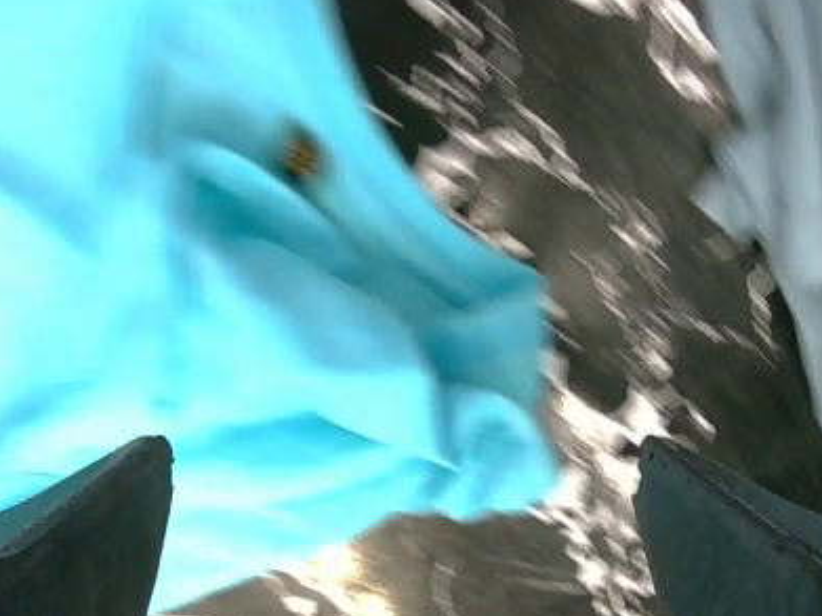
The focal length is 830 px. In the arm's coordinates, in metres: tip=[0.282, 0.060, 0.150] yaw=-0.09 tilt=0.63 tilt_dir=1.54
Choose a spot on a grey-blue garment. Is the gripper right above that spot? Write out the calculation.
Grey-blue garment: pixel (802, 183)
Where the gripper would land: (420, 333)
Error right in the image ≈ 0.116 m
Error up in the image ≈ 0.044 m
Image right, in the arm's axes = (cos(yaw), sin(yaw)) = (cos(-0.09), sin(-0.09)) = (0.996, -0.090)
Image up, in the arm's axes = (-sin(yaw), cos(yaw)) = (0.090, 0.996)
Move = error right · image right + error up · image up = 0.116 · (0.996, -0.090) + 0.044 · (0.090, 0.996) = (0.119, 0.033) m
Target = tip + move = (0.282, 0.060) + (0.119, 0.033) = (0.401, 0.093) m
Length of the move = √(0.119² + 0.033²) = 0.123 m
Lined up (within 0.02 m)? 0.123 ≥ 0.02, so no
